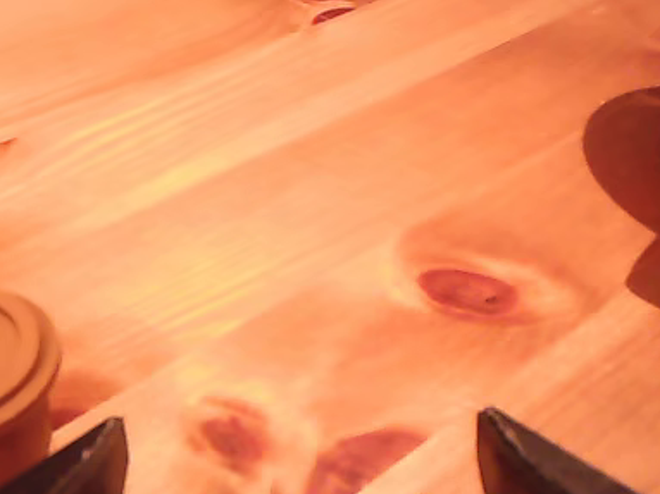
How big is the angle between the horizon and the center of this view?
44 degrees
